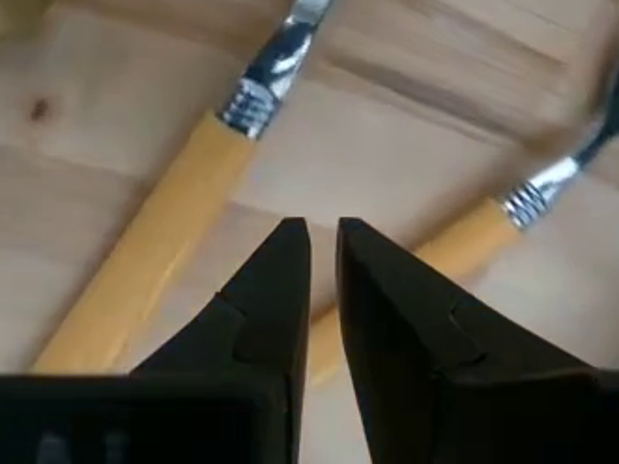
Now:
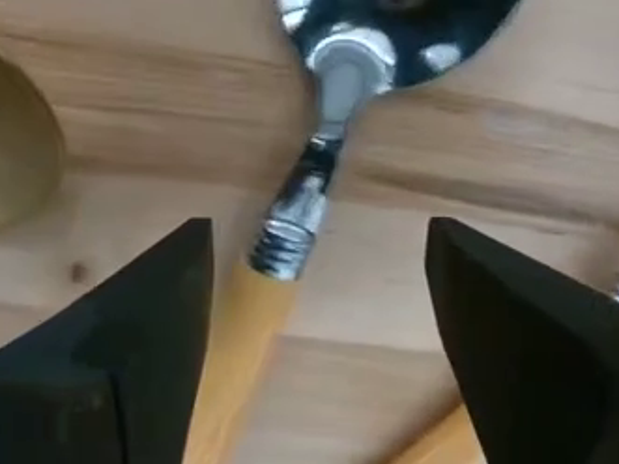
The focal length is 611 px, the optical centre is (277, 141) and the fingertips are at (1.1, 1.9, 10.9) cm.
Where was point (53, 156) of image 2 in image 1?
out of view
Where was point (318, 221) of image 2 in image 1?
[286, 90]
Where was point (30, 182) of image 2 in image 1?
out of view
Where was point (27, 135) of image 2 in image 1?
out of view
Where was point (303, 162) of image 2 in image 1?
[281, 33]
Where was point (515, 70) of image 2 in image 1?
out of view
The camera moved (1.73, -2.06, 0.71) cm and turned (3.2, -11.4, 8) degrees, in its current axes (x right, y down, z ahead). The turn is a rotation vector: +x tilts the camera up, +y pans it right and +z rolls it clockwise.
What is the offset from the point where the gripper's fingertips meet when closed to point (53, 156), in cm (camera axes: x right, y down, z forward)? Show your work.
In image 1: out of view, so can't triangulate
Depth ≈ 10.0 cm
Right of the camera = (x - centre x) · depth / focal length = (53 - 277) · 10.0 / 611 = -3.7 cm
Down from the camera = (y - centre y) · depth / focal length = (156 - 141) · 10.0 / 611 = 0.2 cm
Offset = (right, down, depth) - fingertips = (-3.7, 0.2, 10.0) - (1.1, 1.9, 10.9) = (-4.8, -1.7, -0.9) cm
Between the fingers? no
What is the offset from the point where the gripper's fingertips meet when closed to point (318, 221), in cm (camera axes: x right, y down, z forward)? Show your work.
In image 1: (286, 90)
Lens distortion: small
With the camera's turn undone = (286, 90) rotated by (-3.2, 11.4, -8) degrees = (404, 114)
Disparity in y = 114 - 221 = -107 px
Pixels from centre = 114 - 141 = -27 px
Depth = (focal length · move down - pixels from centre · move ahead) / disparity = (611 · (-2.06) - (-27) · 0.71) / (-107) = (-1258.66 - (-19.17)) / (-107) = -1239.49 / (-107) = 11.6 cm
Right of the camera = (x - centre x) · depth / focal length = (318 - 277) · 11.6 / 611 = 0.8 cm
Down from the camera = (y - centre y) · depth / focal length = (221 - 141) · 11.6 / 611 = 1.5 cm
Offset = (right, down, depth) - fingertips = (0.8, 1.5, 11.6) - (1.1, 1.9, 10.9) = (-0.3, -0.4, 0.7) cm
Between the fingers? maybe
